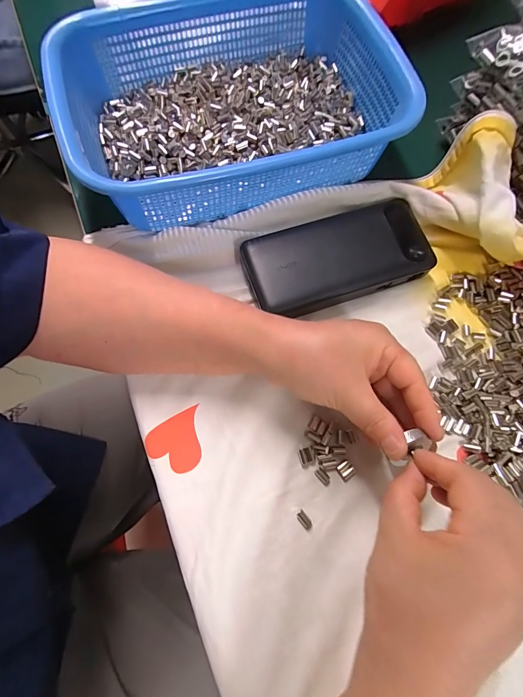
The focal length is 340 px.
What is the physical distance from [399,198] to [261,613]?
0.34 metres

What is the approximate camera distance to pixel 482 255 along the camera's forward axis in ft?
1.02

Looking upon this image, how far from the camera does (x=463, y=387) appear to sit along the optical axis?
268mm

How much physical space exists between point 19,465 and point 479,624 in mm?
258

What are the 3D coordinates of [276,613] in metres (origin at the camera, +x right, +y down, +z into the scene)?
(0.010, 0.175, 0.225)

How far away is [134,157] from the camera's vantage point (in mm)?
308

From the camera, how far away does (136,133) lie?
309mm

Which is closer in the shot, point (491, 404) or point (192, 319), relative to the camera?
point (192, 319)

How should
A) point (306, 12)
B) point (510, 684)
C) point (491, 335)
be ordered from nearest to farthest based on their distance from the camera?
point (510, 684) < point (491, 335) < point (306, 12)

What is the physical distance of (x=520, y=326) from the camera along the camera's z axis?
28.7 centimetres

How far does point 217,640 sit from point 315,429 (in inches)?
5.90

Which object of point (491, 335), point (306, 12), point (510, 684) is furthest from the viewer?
point (306, 12)

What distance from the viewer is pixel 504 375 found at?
0.896ft

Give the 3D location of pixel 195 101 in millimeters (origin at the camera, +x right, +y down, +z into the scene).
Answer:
(-64, -239, 328)

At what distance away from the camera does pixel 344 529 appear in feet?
0.79

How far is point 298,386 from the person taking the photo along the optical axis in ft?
0.73

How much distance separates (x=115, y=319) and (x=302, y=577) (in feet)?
0.70

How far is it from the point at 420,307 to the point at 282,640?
0.877 feet

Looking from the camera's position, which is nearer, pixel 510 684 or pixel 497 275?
pixel 510 684

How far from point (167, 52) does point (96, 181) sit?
0.20m

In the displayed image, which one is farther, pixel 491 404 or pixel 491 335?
pixel 491 335

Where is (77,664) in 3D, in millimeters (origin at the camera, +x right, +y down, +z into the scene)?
(-181, 310, 333)

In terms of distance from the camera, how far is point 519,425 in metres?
0.26
